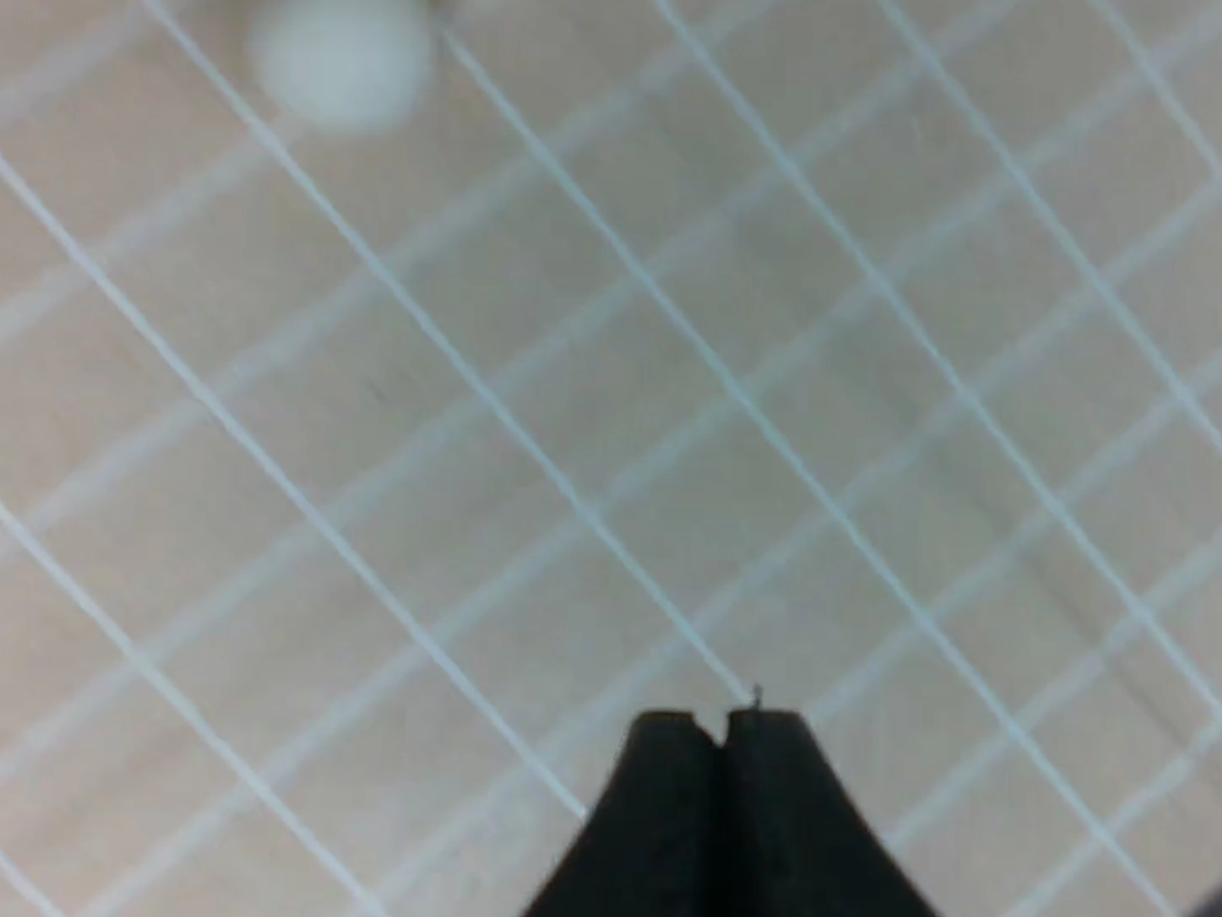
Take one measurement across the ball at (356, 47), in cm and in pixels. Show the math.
Real span ≈ 4.2 cm
Edges: (248, 47), (435, 47)
Apparent span = 435 - 248 = 187 px
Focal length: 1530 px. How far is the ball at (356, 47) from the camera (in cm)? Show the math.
Distance = focal length × real span / apparent span = 1530 × 4.2 / 187 = 34.4 cm
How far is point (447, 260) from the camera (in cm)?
36.1
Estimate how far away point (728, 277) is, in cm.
37.9
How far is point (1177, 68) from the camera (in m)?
0.42
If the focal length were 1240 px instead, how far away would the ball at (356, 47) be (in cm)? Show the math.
Distance = focal length × real span / apparent span = 1240 × 4.2 / 187 = 27.9 cm
